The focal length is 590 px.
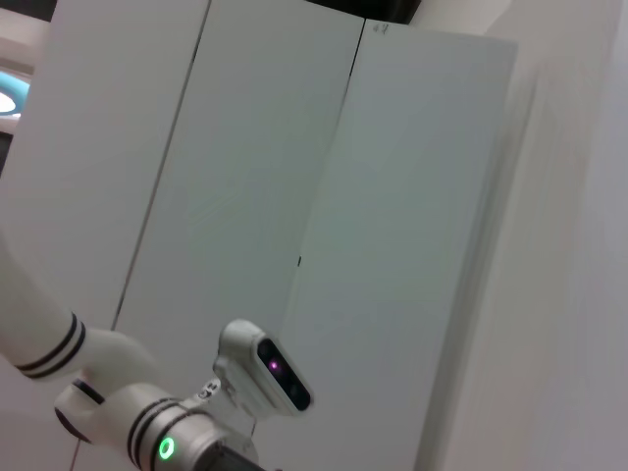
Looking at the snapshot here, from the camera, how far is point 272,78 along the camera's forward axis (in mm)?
1203

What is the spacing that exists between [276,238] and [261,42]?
39.7 centimetres

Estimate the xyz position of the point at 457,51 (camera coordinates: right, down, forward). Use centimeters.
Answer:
(26.4, -35.7, 114.9)

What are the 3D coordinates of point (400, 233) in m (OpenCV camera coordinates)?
(0.156, -0.008, 1.153)

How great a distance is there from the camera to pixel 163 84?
3.968ft

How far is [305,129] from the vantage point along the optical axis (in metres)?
1.199

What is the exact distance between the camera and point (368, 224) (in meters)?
1.161

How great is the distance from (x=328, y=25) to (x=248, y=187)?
36.3 centimetres

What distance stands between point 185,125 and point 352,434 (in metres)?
0.690

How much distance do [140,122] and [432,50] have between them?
1.953 ft

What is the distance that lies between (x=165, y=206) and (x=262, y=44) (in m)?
0.381

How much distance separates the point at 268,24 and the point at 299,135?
234 mm

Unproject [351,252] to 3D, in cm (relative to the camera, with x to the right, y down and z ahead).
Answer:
(6.1, 3.1, 116.0)

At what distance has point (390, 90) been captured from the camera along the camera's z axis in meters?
1.159

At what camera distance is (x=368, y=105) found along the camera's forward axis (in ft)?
3.816

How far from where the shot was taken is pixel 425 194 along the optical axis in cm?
114.9

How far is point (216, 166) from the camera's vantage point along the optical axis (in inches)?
47.44

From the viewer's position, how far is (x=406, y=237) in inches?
45.31
